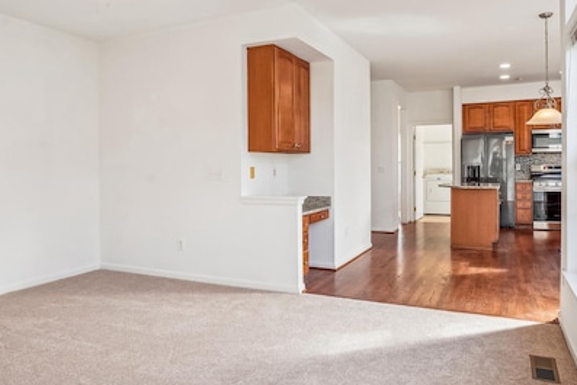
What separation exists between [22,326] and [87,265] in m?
1.81

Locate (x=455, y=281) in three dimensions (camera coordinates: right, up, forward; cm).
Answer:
(166, -88, 450)

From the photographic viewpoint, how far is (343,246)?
5.28 meters

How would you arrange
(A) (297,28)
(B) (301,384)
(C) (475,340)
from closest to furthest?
(B) (301,384), (C) (475,340), (A) (297,28)

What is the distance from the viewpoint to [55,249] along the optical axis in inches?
187

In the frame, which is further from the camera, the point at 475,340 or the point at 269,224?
the point at 269,224

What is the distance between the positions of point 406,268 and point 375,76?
11.9 ft

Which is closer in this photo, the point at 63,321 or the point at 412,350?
the point at 412,350

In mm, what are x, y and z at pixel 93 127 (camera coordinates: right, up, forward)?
(-2261, 765, 5130)

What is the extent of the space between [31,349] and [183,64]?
2.94 metres

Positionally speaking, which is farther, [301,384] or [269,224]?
[269,224]

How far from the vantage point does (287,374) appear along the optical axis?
2.55 m

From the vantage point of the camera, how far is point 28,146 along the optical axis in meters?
4.43

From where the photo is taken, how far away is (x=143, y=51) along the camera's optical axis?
15.8ft

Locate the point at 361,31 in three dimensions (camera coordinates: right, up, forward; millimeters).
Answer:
(809, 1804, 4881)

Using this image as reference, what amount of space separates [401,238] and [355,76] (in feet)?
9.10

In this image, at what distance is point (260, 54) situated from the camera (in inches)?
171

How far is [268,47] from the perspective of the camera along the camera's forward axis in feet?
14.1

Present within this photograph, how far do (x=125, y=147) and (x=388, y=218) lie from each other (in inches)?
182

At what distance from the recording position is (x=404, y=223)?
888cm

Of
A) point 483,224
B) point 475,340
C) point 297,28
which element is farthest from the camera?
point 483,224

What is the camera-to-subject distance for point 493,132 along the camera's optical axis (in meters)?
8.11

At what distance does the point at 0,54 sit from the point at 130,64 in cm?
123
